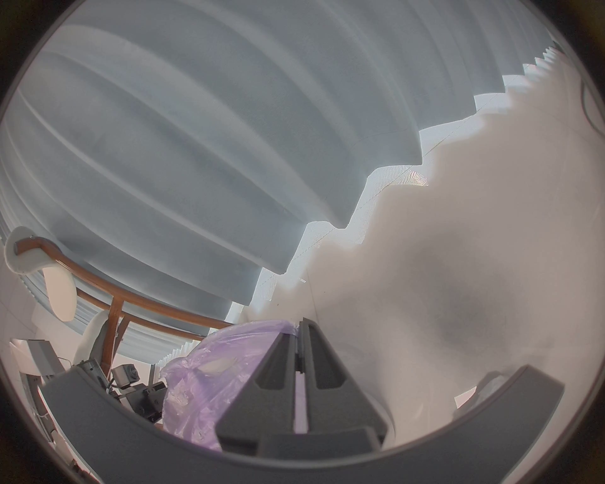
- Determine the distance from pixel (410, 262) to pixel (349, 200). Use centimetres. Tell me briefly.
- Close to 18.1 cm.
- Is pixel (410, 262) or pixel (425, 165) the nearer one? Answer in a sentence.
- Pixel (410, 262) is closer to the camera.
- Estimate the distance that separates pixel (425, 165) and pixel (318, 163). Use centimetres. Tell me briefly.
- Around 24.4 cm.
